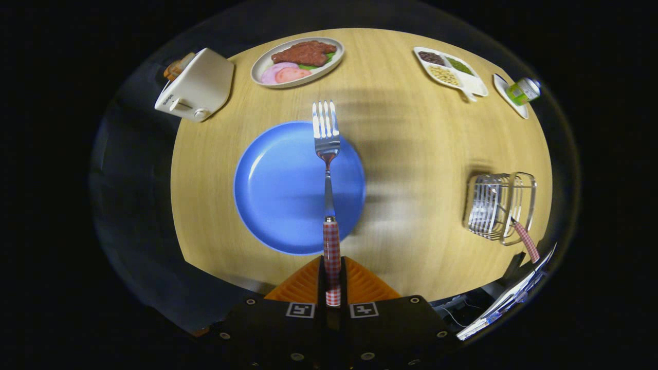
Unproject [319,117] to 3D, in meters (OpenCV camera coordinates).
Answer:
(-0.012, -0.074, 0.132)

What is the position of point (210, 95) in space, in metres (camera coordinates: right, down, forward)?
(-0.258, -0.232, 0.221)

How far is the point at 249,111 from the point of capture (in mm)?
267

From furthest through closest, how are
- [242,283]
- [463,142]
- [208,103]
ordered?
1. [242,283]
2. [208,103]
3. [463,142]

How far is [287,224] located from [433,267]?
0.25 m

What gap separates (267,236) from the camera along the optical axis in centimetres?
24.9

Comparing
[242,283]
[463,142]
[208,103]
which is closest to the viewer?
[463,142]

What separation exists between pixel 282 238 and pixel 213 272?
0.30 metres

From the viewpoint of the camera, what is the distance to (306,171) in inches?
9.57

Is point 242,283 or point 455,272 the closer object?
point 455,272

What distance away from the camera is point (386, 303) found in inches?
2.46

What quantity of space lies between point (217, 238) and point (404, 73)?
0.54m

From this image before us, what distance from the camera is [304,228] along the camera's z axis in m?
0.25

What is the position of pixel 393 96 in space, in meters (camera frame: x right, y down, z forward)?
(0.097, -0.177, 0.219)

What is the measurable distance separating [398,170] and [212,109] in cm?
40.3

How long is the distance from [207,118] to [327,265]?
17.64 inches

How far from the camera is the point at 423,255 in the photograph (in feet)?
0.71

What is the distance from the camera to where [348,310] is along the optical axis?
61 mm

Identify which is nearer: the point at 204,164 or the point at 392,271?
the point at 392,271

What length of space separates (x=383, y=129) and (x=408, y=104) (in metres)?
0.07

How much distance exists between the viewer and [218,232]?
0.966 feet

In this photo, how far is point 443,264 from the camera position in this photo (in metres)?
0.21

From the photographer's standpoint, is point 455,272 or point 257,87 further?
point 257,87
